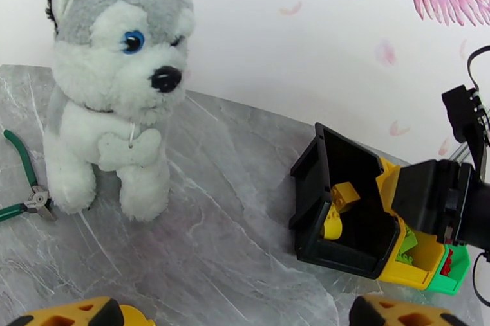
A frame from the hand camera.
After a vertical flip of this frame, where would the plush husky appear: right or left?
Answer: left
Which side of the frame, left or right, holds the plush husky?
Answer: left
